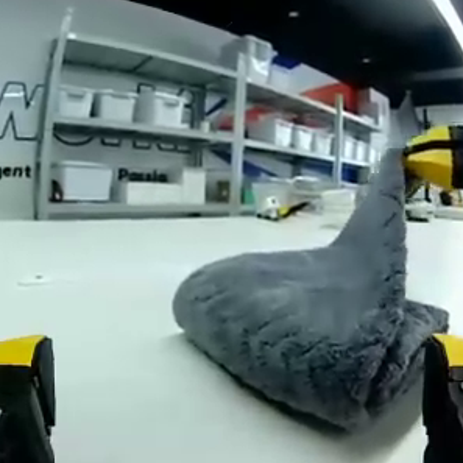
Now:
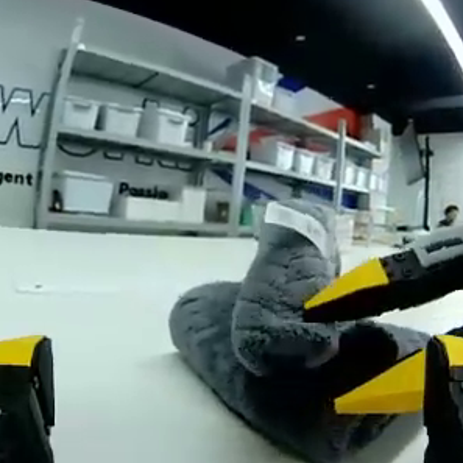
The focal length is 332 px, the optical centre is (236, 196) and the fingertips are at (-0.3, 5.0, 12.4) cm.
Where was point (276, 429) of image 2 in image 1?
[289, 400]
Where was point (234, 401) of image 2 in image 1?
[244, 376]
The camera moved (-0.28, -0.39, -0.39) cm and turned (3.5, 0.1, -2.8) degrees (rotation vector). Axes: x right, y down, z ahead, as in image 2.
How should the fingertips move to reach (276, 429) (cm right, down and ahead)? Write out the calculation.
In image 1: (289, 400)
Lens distortion: too large to triangulate
Depth by eye ≈ 14.8 cm
Right of the camera ≈ 2.2 cm
Down from the camera ≈ 12.8 cm
From the fingertips = (right, down, depth) - fingertips = (2.2, 12.8, 14.8) - (-0.3, 5.0, 12.4) = (2.5, 7.8, 2.4) cm
If I closed now, would that point be between the fingertips? no
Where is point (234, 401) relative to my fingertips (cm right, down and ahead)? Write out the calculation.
In image 1: (244, 376)
Lens distortion: too large to triangulate
Depth by eye ≈ 17.8 cm
Right of the camera ≈ -0.1 cm
Down from the camera ≈ 12.8 cm
From the fingertips = (right, down, depth) - fingertips = (-0.1, 12.8, 17.8) - (-0.3, 5.0, 12.4) = (0.2, 7.8, 5.4) cm
If I closed now, would that point be between the fingertips? no
